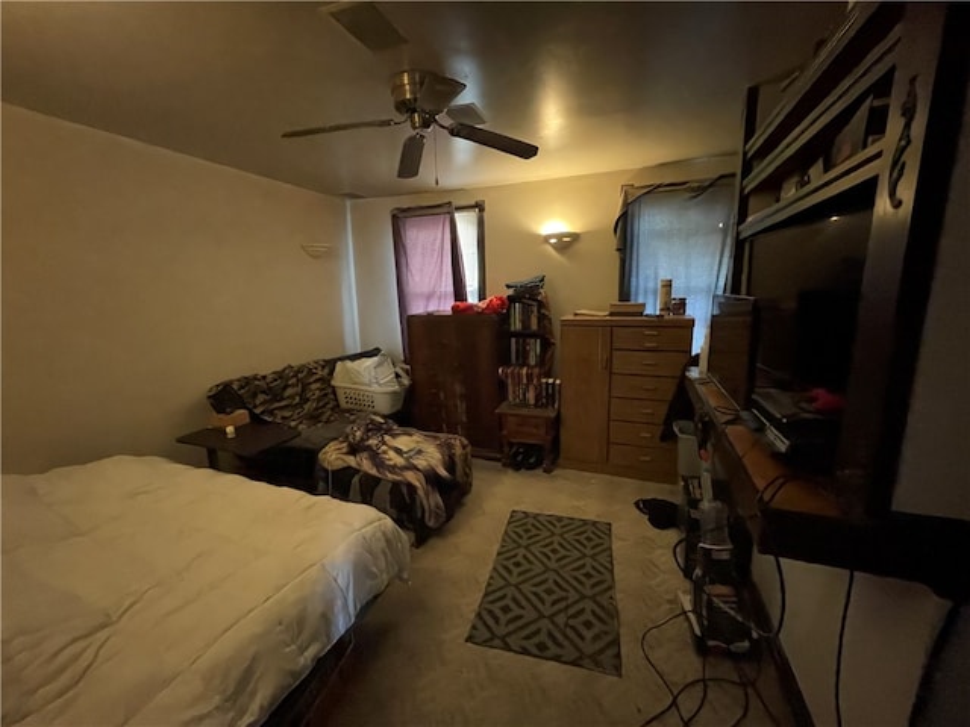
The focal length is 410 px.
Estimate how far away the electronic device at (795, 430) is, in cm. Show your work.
Edge pixels: (754, 415), (839, 415)
Actual size ≈ 18.9 cm
Size in the image = 839 - 754 = 85 px
Depth = focal length · actual size / size in the image = 410 · 18.9 / 85 = 91.2 cm
